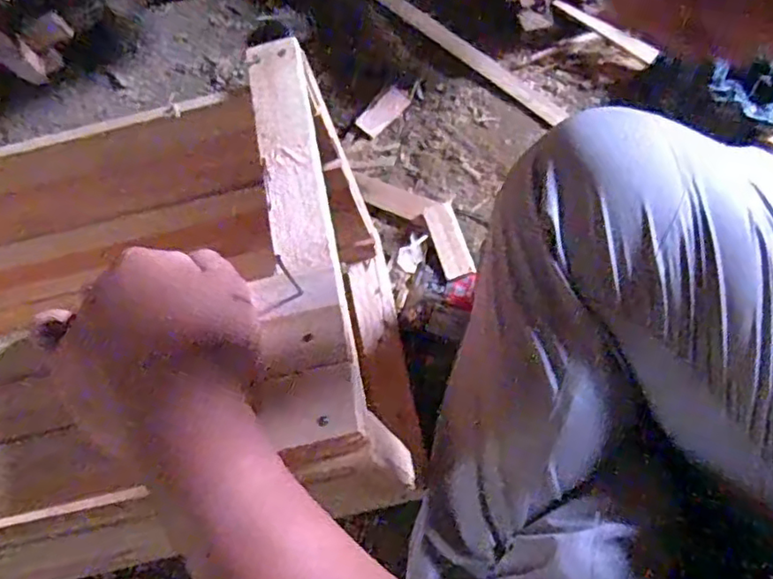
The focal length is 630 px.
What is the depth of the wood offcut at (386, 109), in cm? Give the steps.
Opposite edges: (406, 90), (364, 133)
Physical size ≈ 8.2 cm
Size in pixels = √((406 − 364)² + (133 − 90)²) = 60 px
Distance from the camera = focal length × physical size ÷ size in pixels = 630 × 8.2 ÷ 60 = 86.1 cm
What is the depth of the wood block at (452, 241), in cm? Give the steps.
Opposite edges: (435, 202), (463, 274)
Physical size ≈ 9.2 cm
Size in pixels = √((463 − 435)² + (274 − 202)²) = 77 px
Distance from the camera = focal length × physical size ÷ size in pixels = 630 × 9.2 ÷ 77 = 75.3 cm
